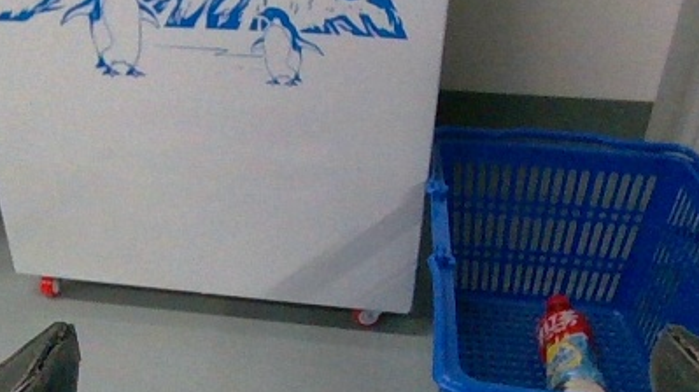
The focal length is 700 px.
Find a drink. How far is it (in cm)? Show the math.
Position in the image: (569, 346)
Endpoints: (540, 356), (589, 344)
Span in the image = √((589 − 540)² + (356 − 344)²) = 50 px
Actual span ≈ 5.4 cm
Depth = focal length × actual span ÷ span in the image = 700 × 5.4 ÷ 50 = 75.6 cm
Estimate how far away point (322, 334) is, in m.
0.911
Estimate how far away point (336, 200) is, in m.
0.799
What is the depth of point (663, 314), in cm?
84.6
